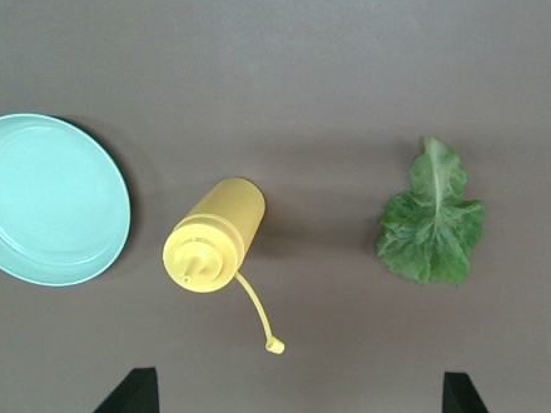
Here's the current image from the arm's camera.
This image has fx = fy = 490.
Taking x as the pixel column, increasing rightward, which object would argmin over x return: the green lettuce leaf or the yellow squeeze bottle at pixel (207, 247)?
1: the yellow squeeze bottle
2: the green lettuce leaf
1: the yellow squeeze bottle
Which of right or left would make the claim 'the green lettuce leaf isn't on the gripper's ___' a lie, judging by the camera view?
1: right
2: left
1: right
